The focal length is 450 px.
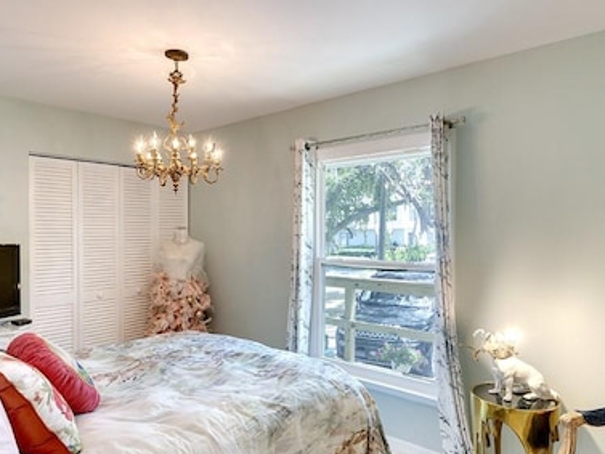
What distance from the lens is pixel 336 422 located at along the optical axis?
2.15 metres

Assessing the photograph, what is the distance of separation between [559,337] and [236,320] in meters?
2.62

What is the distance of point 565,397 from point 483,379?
421 millimetres

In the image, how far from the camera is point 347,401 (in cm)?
226

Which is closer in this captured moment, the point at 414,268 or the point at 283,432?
the point at 283,432

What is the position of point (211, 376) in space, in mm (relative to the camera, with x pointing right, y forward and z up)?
(-466, 2230, -748)

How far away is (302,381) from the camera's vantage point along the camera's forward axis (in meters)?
2.21

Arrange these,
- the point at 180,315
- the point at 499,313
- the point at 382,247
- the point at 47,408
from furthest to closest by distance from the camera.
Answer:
the point at 180,315 > the point at 382,247 > the point at 499,313 > the point at 47,408

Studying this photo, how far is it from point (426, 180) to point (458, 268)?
0.65 meters

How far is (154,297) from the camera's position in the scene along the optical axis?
406 centimetres

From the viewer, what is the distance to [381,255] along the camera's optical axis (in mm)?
3356

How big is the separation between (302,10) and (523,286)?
1.98 meters

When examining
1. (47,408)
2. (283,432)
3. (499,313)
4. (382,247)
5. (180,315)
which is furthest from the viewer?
(180,315)

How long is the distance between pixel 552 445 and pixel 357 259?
5.29ft

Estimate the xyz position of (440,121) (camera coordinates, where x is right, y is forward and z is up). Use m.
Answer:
(0.85, 2.83, 0.66)

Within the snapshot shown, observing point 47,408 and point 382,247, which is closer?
point 47,408

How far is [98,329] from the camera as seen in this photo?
3.94 meters

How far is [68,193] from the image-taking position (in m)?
3.74

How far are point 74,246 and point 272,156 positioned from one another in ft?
6.23

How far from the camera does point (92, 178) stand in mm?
3908

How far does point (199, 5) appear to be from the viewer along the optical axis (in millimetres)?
2043

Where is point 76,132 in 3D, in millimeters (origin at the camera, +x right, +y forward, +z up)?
(-1991, 3752, 830)

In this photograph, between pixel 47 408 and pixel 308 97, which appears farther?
pixel 308 97
